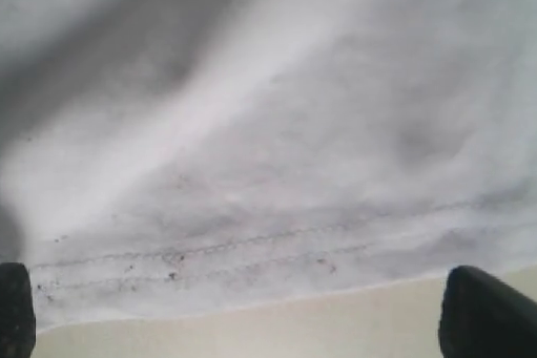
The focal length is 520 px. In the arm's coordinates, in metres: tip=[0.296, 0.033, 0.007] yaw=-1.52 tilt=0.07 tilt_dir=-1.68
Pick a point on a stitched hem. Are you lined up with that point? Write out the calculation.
Stitched hem: pixel (270, 243)
Spot straight below the gripper: (226, 234)
Gap right in the image ≈ 0.013 m
Gap up in the image ≈ -0.004 m
Image right, in the arm's axes = (cos(yaw), sin(yaw)) = (cos(-1.52), sin(-1.52)) = (0.051, -0.999)
Image up, in the arm's axes = (-sin(yaw), cos(yaw)) = (0.999, 0.051)
Move = gap right × image right + gap up × image up = 0.013 × (0.051, -0.999) + (-0.004) × (0.999, 0.051) = (-0.003, -0.013) m
Target = tip + move = (0.296, 0.033) + (-0.003, -0.013) = (0.293, 0.020) m
Length of the move = √((-0.003)² + (-0.013)²) = 0.013 m
Lined up (within 0.02 m)? 0.013 < 0.02, so yes
